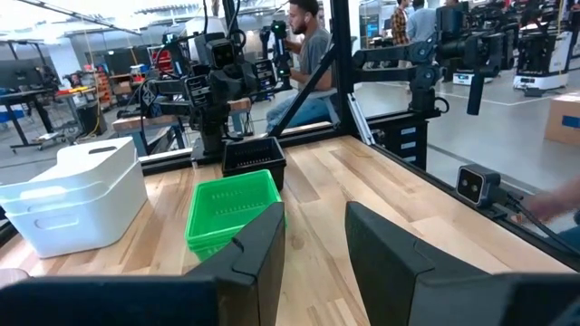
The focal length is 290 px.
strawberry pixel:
Not visible
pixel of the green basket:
(230,201)
